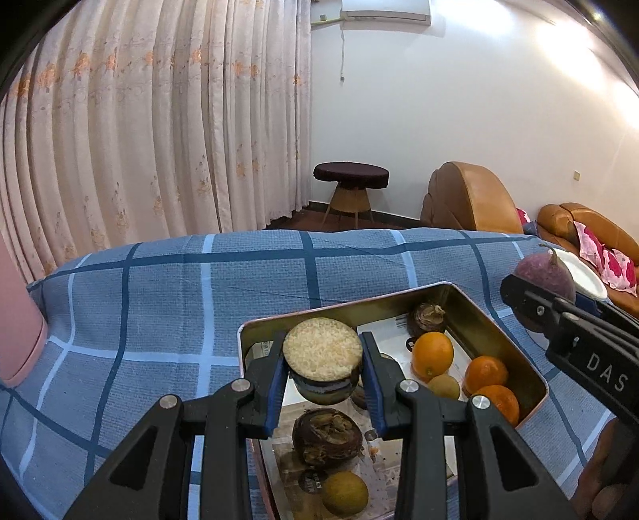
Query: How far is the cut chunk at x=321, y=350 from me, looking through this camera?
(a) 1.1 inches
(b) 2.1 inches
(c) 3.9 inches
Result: c
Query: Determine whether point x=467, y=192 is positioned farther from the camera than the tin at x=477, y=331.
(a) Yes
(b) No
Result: a
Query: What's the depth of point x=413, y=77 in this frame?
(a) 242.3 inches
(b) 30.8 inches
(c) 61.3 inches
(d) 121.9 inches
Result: c
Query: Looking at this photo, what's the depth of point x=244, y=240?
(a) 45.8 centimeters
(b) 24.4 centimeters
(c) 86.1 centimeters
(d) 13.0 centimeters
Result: b
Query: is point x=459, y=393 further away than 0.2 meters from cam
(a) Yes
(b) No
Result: b
